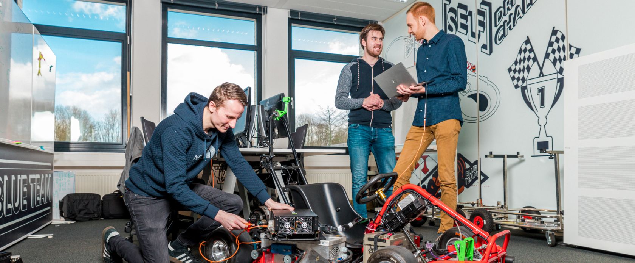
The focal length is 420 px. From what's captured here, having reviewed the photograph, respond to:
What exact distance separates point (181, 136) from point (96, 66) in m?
4.06

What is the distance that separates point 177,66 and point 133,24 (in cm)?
72

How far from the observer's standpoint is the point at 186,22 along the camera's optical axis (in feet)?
18.3

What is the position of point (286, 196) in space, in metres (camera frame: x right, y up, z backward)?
(-0.21, -0.43, -2.74)

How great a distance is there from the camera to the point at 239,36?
227 inches

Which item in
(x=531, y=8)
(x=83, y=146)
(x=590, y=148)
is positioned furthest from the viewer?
(x=83, y=146)

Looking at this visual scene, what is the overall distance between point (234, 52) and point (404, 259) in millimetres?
4810

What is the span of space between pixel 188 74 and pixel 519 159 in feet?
13.4

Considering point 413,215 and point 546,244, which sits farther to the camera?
point 546,244

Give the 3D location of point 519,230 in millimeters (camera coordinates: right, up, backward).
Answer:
(1740, -850, -3590)

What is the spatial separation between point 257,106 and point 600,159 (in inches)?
96.1

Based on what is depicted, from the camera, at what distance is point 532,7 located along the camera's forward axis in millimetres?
3646

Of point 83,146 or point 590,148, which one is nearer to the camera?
point 590,148

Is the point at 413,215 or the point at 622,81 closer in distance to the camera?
the point at 413,215

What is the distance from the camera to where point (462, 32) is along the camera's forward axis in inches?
178

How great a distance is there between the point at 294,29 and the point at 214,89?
4.29m

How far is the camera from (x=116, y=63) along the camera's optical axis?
5246 millimetres

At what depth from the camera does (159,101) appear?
5.19 meters

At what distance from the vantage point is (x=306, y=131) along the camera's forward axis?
3.66 meters

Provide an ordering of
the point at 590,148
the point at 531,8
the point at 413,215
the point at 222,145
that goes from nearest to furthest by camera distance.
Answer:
the point at 413,215, the point at 222,145, the point at 590,148, the point at 531,8

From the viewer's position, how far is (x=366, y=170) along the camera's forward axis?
2660mm

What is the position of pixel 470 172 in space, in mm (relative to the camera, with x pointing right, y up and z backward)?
(1544, -411, -4211)

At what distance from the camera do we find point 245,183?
2168 mm
